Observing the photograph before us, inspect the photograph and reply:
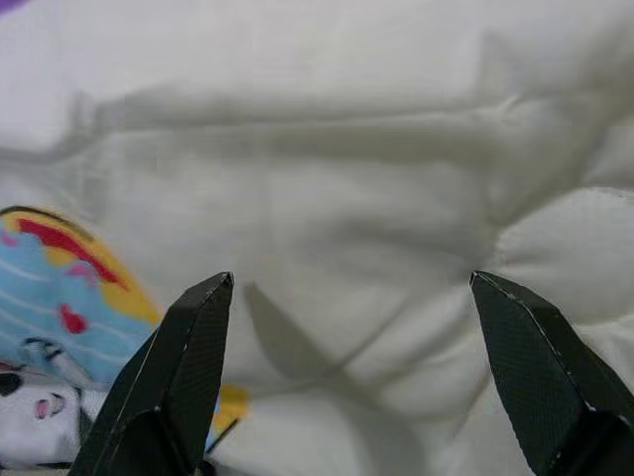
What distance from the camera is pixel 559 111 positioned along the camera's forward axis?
0.272 feet

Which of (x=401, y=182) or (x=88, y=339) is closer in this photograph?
(x=401, y=182)

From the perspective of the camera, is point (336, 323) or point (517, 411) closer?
point (517, 411)

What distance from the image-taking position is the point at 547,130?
8.4cm

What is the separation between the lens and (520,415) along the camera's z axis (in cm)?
8.7

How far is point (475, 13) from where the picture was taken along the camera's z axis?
0.266 feet

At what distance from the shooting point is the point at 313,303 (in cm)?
13.1

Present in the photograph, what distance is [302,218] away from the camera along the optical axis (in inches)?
4.33

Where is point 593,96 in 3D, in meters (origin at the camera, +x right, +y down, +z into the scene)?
(0.057, -0.029, 0.082)

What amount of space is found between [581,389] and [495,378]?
33 mm

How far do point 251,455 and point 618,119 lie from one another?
0.529 ft

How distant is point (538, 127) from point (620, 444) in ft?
0.193

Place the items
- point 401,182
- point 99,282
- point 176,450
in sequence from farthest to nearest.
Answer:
point 99,282 > point 401,182 > point 176,450

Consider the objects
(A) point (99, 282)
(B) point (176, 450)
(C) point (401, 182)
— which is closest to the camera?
(B) point (176, 450)

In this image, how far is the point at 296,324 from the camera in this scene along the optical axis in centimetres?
13.4

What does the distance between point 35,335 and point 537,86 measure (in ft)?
0.607

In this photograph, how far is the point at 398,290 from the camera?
122 millimetres

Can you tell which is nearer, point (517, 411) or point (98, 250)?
point (517, 411)

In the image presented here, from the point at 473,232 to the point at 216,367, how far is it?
7.6 cm

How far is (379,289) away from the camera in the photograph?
0.403 ft

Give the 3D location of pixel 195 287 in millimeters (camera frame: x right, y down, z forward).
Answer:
(-30, 12, 101)

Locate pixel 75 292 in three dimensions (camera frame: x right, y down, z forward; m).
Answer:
(-0.089, 0.020, 0.149)

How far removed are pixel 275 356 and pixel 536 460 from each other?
8.5 centimetres
